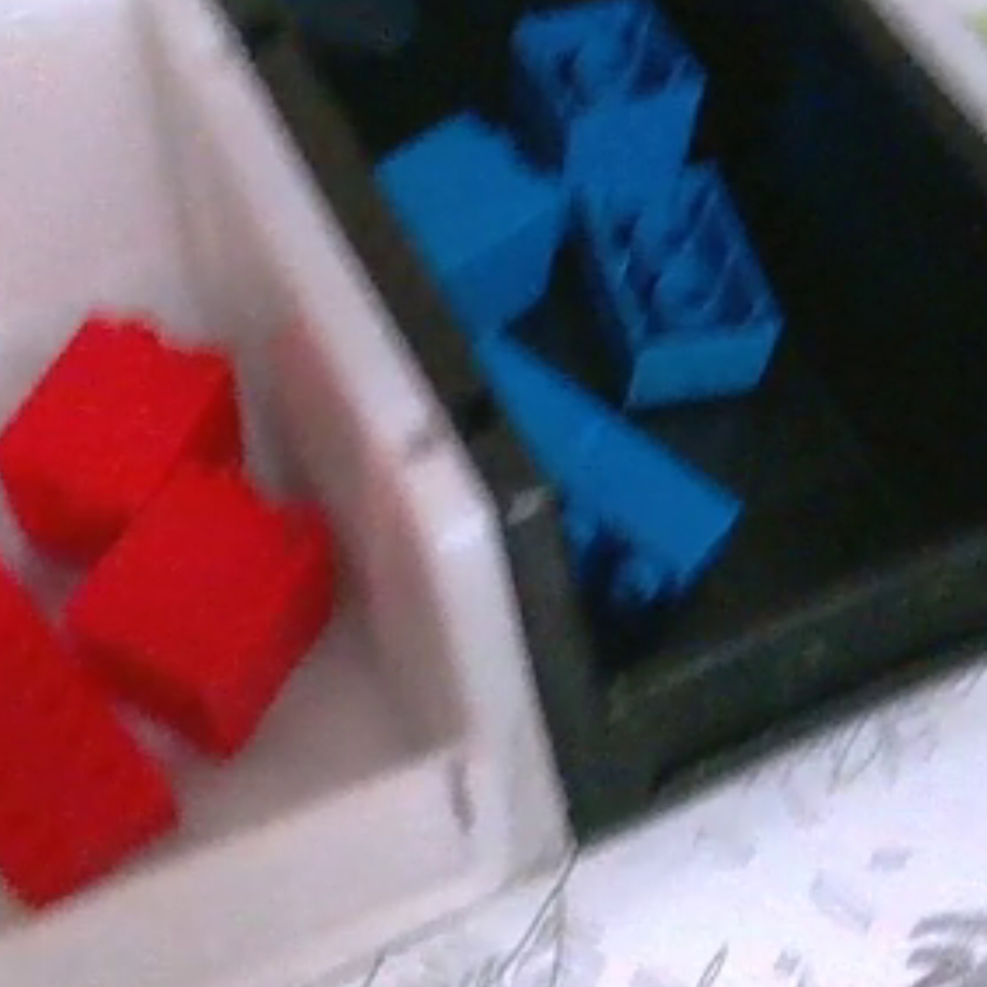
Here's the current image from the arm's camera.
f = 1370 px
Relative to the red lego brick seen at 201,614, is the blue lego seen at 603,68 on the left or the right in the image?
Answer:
Right.
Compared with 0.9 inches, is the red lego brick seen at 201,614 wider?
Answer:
Yes.
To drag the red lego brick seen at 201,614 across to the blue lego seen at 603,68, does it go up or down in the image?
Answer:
Up.
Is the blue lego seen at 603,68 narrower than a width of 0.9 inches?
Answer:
No.
